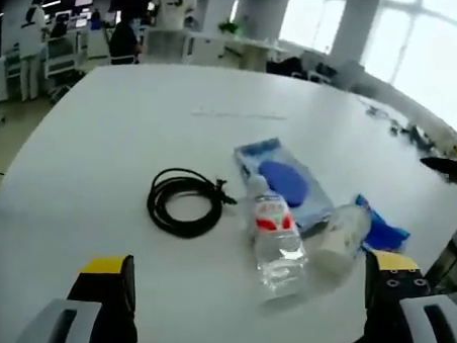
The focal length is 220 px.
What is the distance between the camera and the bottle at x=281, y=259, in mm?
About 220 millimeters.
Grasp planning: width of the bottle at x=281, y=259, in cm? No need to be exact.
About 5 centimeters.
